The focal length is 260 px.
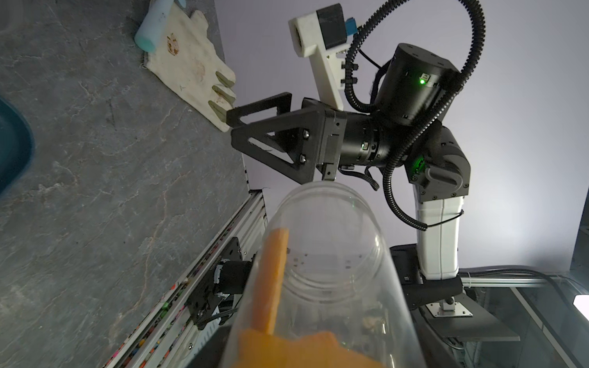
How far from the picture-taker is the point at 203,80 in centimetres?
51.9

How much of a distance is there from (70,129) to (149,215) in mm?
135

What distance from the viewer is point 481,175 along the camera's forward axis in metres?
0.67

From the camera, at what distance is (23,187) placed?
0.811ft

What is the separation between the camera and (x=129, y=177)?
1.161ft

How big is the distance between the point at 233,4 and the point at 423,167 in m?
0.58

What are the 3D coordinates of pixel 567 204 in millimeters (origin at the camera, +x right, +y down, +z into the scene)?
(753, 53, 662)

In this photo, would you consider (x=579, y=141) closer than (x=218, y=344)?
No

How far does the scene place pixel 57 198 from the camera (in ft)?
0.90

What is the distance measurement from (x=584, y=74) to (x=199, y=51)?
2.779ft

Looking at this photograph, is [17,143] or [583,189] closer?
[17,143]

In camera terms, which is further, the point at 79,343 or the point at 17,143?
the point at 79,343

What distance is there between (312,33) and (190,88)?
1.042ft

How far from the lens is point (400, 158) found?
0.916ft

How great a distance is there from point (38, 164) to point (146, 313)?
21.4 centimetres

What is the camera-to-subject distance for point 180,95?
1.491ft

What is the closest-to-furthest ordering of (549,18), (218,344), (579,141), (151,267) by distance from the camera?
(218,344), (151,267), (549,18), (579,141)

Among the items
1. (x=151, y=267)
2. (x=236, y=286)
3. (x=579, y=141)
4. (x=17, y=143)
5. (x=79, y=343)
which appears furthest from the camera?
(x=579, y=141)

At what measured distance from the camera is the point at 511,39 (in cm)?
56.7

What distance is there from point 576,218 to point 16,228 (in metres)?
1.11

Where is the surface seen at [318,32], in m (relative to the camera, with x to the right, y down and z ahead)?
(0.022, -0.124, 0.233)

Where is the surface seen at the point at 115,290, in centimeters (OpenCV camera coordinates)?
(-21.0, 11.9, 32.7)

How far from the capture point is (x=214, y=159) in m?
0.56
